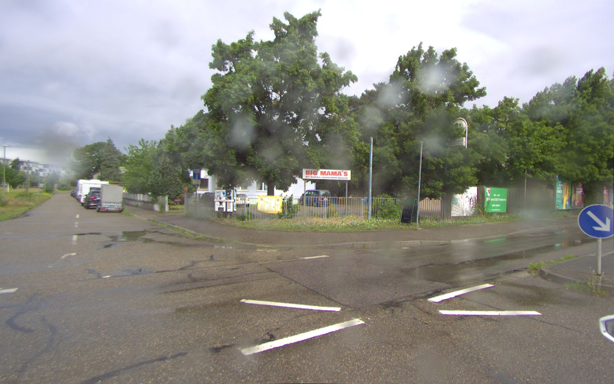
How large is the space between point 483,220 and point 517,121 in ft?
31.2

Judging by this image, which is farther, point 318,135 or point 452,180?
point 318,135

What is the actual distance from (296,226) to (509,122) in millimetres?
20031

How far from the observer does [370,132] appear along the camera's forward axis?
17.7 m

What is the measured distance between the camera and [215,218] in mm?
15555

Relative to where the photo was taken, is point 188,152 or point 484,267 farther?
point 484,267

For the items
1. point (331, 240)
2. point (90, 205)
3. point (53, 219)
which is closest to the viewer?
point (331, 240)

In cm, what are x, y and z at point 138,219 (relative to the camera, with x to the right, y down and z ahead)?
(-972, 136, 1793)

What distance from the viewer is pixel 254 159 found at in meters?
15.1

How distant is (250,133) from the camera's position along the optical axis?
16.0 m

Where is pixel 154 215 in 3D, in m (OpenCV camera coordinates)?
(-9.55, 1.27, 19.40)

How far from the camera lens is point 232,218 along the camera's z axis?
1503cm

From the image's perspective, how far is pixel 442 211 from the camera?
1695 cm

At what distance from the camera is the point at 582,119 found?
2638 centimetres

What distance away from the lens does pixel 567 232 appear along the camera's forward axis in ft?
19.9

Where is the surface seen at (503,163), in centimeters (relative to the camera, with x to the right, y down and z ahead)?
(1341, -203, 2176)

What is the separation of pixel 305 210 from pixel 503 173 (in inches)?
583

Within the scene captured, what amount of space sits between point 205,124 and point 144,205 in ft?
54.5

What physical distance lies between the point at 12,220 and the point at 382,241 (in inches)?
747

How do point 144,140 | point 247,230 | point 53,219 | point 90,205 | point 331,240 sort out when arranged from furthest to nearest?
point 144,140
point 90,205
point 53,219
point 247,230
point 331,240

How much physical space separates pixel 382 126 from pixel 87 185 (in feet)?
101

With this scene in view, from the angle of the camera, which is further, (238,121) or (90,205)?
(90,205)

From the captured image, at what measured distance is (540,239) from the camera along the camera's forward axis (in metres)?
6.20
